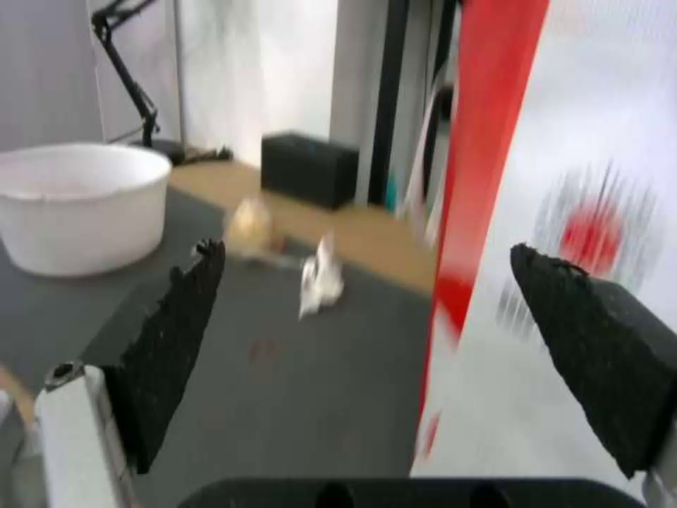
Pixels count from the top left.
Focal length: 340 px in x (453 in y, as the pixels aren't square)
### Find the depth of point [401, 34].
83.5 cm

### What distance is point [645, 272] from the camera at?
13.0 cm

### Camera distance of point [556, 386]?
15.6 cm

